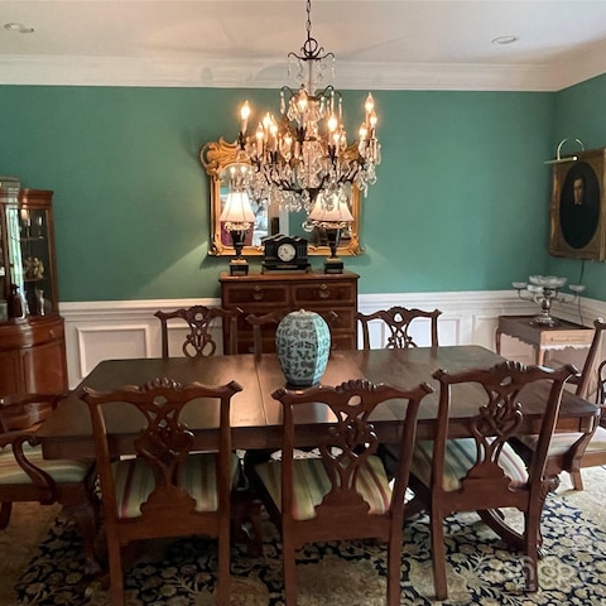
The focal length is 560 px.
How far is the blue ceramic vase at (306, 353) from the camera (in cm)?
248.8
